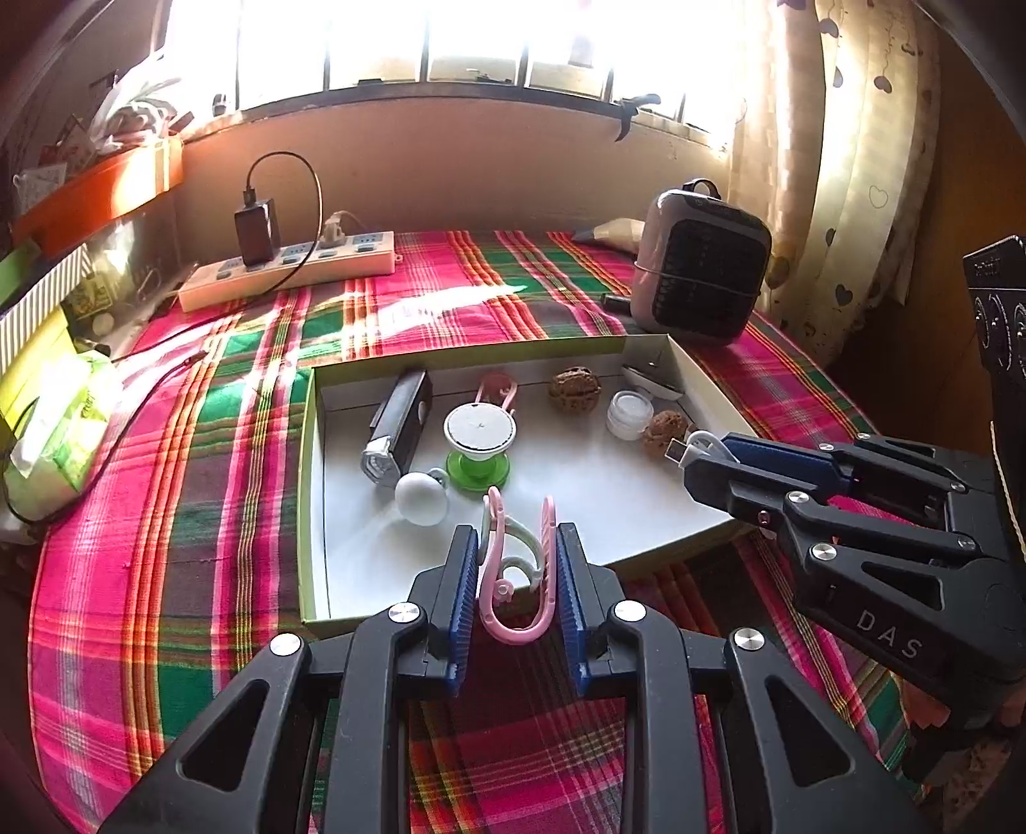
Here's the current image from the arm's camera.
Question: Is the green-rimmed white tray at x=308, y=488 a place that the charger reaches by moving closer to the camera or farther from the camera?
(1) farther
(2) closer
Answer: 2

Question: In the picture, would the green-based spool be moved right or left to get to the charger?
(1) left
(2) right
Answer: 1

Question: Benchmarked against the white knob, is the charger farther or closer from the viewer's standpoint?
(1) closer
(2) farther
Answer: 2

Question: How far should the white knob at x=422, y=499 move left/right, up/down and forward/back, in the camera's frame, to reach where the green-based spool at x=479, y=443 is?
(1) 25 millimeters to the left, 24 millimeters up and 10 millimeters forward
(2) 25 millimeters to the right, 24 millimeters down and 10 millimeters forward
(3) 25 millimeters to the left, 24 millimeters down and 10 millimeters forward
(4) 25 millimeters to the right, 24 millimeters up and 10 millimeters forward
Answer: 4

